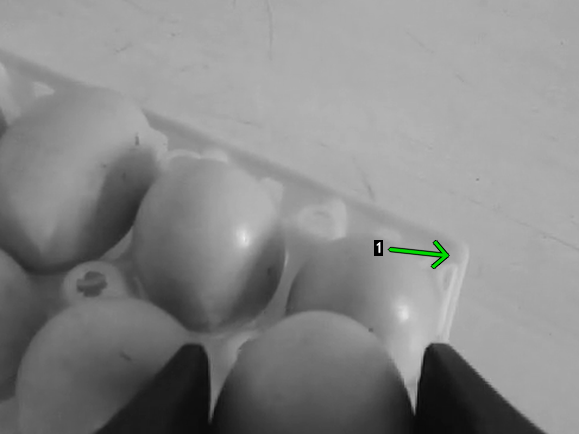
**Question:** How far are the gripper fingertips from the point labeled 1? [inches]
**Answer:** That's about 4.3 inches.

